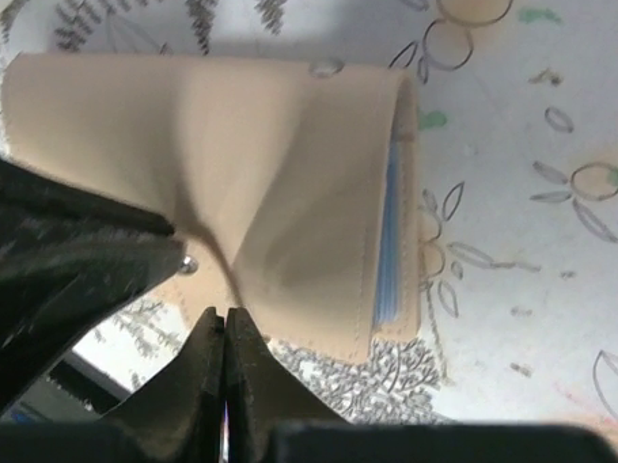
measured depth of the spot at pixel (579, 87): 11.4 cm
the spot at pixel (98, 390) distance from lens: 25.2 cm
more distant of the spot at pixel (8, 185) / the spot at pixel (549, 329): The spot at pixel (549, 329)
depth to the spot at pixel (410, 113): 12.6 cm
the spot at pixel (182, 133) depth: 13.4 cm
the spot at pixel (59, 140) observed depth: 14.7 cm
